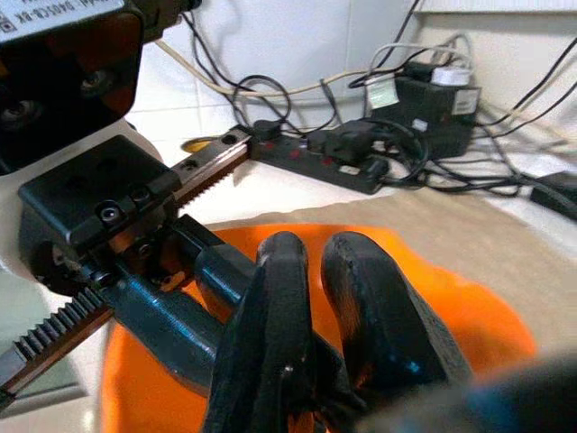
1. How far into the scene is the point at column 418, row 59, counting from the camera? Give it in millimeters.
Roughly 613 millimeters.
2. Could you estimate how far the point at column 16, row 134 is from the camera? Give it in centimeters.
Close to 9 centimeters.
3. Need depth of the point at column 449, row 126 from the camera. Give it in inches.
Looks like 21 inches.
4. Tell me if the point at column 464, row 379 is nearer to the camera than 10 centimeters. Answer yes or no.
Yes.
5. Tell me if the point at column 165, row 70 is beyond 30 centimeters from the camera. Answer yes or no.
Yes.
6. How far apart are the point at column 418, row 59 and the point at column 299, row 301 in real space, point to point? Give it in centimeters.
My estimate is 65 centimeters.
